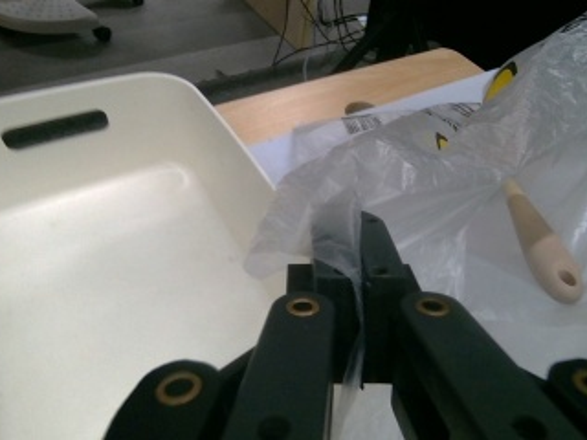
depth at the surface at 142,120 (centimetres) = 32
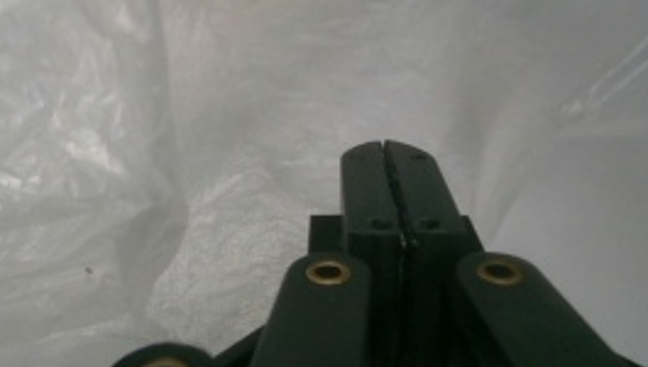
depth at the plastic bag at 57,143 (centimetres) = 19
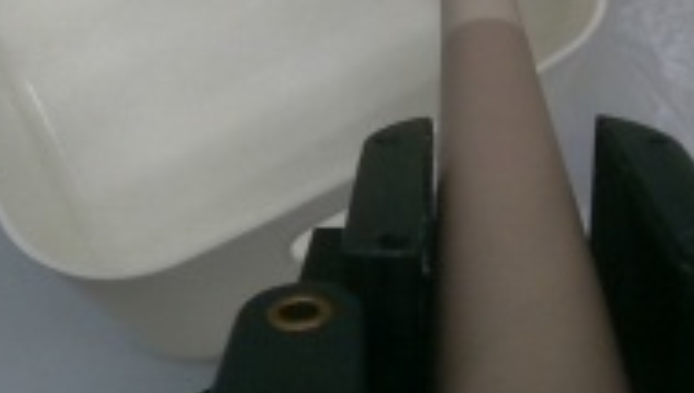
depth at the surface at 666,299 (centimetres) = 7
